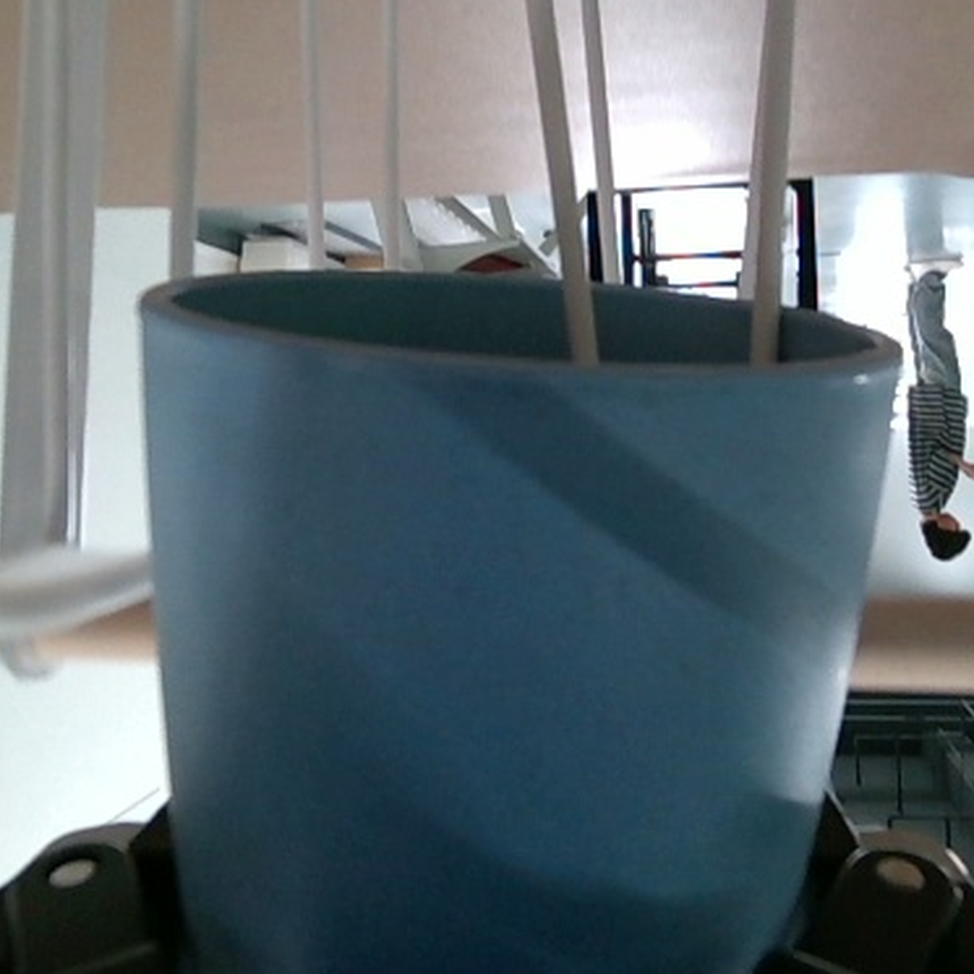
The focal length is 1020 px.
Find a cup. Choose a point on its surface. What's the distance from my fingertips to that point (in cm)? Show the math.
Where the fingertips would meet: at (519, 746), depth ≈ 16.4 cm
Cup: at (500, 641), depth ≈ 7.4 cm
Ahead = object depth − fingertip depth = 7.4 − 16.4 = -9.0 cm
Right of the fingertips ≈ 0.4 cm
Down from the fingertips ≈ -4.2 cm
Distance = √(ahead² + right² + down²) = √((-9.0)² + 0.4² + (-4.2)²) = 9.9 cm
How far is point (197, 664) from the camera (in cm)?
8.4
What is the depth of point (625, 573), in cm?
7.5
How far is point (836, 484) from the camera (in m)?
0.083
